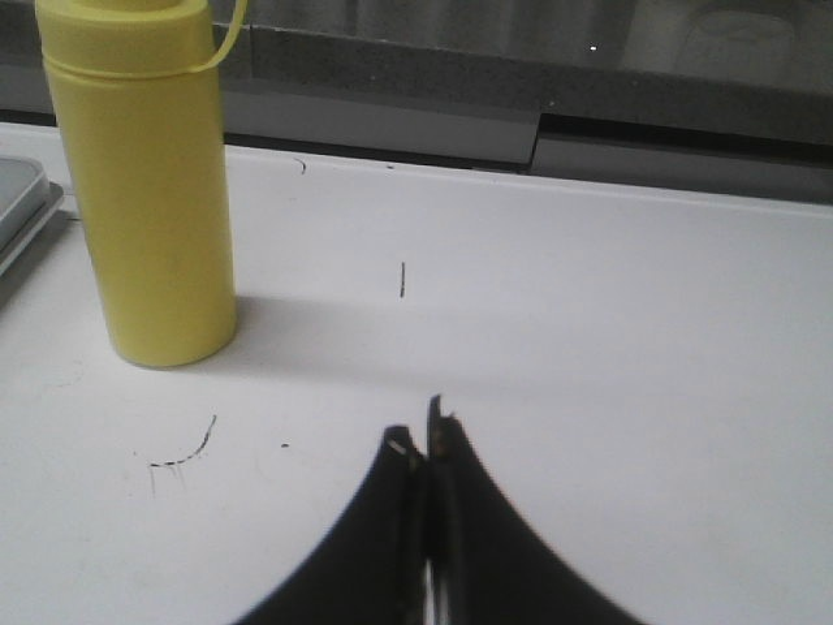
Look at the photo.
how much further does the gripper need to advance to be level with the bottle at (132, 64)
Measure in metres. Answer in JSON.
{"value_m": 0.142}

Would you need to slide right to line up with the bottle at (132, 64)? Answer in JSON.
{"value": false}

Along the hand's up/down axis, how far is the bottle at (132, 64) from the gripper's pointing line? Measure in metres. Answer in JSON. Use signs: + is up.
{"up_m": 0.068}

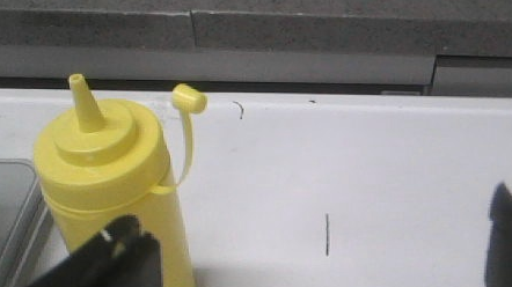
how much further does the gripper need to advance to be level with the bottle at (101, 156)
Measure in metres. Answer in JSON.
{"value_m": 0.136}

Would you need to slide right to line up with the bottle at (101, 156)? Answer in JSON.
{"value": false}

